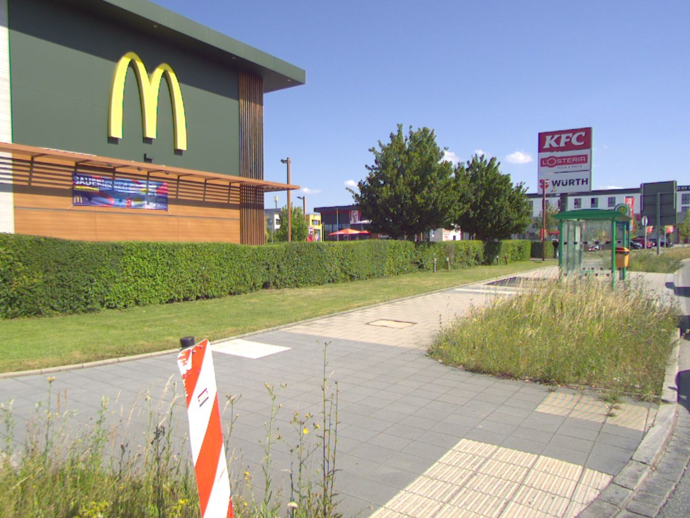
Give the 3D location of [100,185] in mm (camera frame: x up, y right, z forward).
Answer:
(2400, -8183, 17158)

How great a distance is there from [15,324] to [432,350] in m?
7.06

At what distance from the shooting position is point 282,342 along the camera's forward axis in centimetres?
833

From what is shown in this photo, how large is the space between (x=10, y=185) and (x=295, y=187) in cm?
1299

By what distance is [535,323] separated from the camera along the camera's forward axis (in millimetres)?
8578

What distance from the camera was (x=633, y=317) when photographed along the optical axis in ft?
29.0

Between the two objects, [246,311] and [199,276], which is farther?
[199,276]

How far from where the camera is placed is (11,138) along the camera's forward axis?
48.0 ft

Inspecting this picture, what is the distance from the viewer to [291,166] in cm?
2806

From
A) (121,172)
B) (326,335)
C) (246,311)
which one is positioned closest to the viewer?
(326,335)

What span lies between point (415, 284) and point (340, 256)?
2701 millimetres

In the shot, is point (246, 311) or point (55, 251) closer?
point (55, 251)

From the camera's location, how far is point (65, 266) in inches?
401

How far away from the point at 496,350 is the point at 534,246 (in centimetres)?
3677

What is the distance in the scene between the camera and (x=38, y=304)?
9841 millimetres

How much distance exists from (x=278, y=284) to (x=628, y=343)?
10261 mm

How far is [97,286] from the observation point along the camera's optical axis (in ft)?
35.4

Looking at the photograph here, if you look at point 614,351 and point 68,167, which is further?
point 68,167

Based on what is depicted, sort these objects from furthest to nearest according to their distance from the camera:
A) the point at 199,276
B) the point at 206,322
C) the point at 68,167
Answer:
1. the point at 68,167
2. the point at 199,276
3. the point at 206,322

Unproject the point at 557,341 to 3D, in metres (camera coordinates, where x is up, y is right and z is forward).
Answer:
(-1.01, 2.69, 7.25)

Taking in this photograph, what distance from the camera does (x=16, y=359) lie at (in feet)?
20.5

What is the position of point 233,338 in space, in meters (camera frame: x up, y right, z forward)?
(-1.24, -1.79, 8.44)

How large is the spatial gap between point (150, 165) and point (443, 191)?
12166 millimetres
